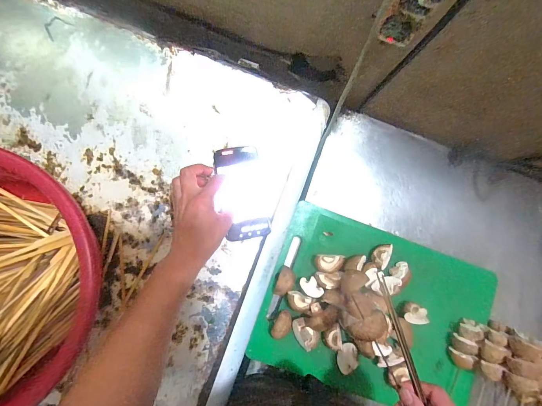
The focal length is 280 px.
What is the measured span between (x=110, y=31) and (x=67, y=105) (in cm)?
15.4

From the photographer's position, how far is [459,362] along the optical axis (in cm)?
54.9

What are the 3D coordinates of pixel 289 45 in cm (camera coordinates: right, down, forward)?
(3.6, -30.7, 54.3)

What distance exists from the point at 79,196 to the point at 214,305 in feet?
0.959

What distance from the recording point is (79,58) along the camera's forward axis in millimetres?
491

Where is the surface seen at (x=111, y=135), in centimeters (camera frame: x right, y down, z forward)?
(-27.8, -11.9, 48.6)

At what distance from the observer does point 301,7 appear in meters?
0.510

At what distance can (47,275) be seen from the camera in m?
0.365

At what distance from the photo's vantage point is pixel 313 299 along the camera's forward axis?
1.758 feet

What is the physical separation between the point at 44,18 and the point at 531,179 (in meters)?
1.014

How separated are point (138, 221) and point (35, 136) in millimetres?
228

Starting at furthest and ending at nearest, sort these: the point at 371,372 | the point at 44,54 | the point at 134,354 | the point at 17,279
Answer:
the point at 371,372, the point at 44,54, the point at 17,279, the point at 134,354

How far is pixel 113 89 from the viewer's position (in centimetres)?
49.3

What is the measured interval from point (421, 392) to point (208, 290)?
333 millimetres

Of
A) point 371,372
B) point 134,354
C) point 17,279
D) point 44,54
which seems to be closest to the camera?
point 134,354

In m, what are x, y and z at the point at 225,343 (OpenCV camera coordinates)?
(-0.076, 0.236, 0.468)

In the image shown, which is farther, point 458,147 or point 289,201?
point 458,147

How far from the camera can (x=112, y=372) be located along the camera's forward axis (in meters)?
0.302

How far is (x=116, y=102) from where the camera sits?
492 millimetres

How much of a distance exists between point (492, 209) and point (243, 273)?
56.9 cm

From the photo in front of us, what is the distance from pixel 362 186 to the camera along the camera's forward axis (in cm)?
63.0

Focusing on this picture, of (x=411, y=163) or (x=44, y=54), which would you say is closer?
(x=44, y=54)
